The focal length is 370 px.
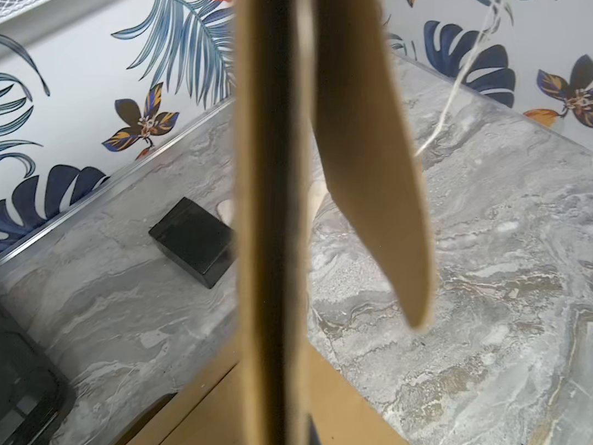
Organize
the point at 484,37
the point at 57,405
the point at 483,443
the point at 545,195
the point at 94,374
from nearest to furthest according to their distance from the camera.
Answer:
the point at 57,405
the point at 483,443
the point at 94,374
the point at 545,195
the point at 484,37

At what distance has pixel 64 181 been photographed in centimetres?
54.2

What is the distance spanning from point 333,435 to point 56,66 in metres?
0.513

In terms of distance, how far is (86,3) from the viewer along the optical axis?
1.377ft

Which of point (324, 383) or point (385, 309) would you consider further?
point (385, 309)

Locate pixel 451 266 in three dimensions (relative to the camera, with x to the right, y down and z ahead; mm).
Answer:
(206, 54, 499)

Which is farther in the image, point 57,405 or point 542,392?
point 542,392

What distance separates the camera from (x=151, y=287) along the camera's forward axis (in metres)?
0.487

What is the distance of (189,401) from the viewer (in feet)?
1.338

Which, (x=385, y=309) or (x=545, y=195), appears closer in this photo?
(x=385, y=309)

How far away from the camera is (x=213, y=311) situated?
46.9 centimetres

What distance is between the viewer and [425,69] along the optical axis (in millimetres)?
711

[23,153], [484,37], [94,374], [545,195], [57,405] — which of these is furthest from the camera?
[484,37]

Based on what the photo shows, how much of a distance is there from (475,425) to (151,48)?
0.593 m

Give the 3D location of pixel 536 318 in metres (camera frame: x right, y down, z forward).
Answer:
(0.294, 0.110, 0.462)

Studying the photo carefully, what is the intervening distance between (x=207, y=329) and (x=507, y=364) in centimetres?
35.7

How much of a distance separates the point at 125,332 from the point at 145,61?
13.56 inches

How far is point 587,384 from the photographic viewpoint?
16.59 inches

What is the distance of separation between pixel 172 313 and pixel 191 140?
0.287 metres

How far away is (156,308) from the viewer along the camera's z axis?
0.472 meters

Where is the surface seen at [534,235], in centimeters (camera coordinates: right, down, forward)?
(32.9, 1.7, 52.2)

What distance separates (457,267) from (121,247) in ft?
1.522

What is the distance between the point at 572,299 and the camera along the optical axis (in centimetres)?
47.3
